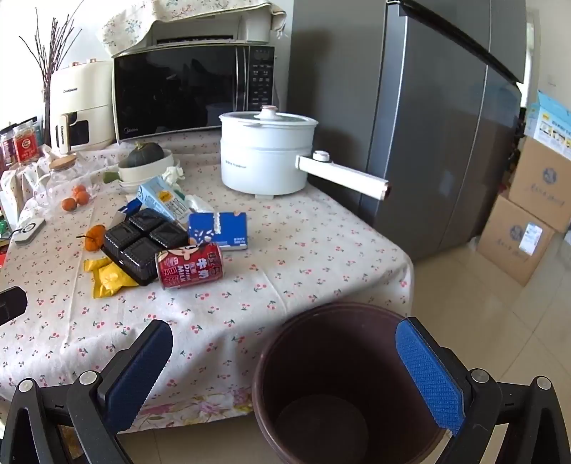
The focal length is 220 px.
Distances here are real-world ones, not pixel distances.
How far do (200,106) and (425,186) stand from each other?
2.289ft

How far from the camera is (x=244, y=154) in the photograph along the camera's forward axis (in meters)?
0.54

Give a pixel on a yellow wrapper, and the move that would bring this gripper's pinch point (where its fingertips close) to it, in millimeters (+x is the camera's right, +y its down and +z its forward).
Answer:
(105, 277), offset (-273, 22, 190)

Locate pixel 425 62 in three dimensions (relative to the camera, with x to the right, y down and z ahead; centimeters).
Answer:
(34.5, -43.5, 45.5)

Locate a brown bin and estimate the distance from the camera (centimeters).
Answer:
[343, 386], 47.0 centimeters

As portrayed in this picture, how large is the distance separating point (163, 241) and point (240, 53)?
1.831 feet

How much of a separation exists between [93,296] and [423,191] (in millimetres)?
841

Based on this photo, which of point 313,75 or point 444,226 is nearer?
point 313,75

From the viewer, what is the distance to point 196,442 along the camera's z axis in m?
0.38

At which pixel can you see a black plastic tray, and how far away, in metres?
(145,243), 0.339 metres

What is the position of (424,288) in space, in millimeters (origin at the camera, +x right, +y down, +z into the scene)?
(467, 166, 767)

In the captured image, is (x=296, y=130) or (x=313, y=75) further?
(x=313, y=75)

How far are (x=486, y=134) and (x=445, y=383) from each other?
111.3cm

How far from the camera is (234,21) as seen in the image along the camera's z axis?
0.56 metres

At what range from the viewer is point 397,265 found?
1.342ft

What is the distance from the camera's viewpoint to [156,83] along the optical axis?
527mm

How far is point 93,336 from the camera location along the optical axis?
0.24 meters

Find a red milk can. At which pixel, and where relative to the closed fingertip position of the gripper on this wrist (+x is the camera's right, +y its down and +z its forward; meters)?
[189,266], offset (-0.121, -0.002, 0.178)

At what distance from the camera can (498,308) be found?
687 mm

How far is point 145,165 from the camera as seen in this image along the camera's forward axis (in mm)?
552

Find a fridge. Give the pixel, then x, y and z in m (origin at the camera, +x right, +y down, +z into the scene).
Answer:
(428,125), at (0.384, -0.304, 0.568)

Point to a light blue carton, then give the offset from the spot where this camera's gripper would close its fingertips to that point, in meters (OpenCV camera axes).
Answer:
(162,200), offset (-0.209, -0.102, 0.271)
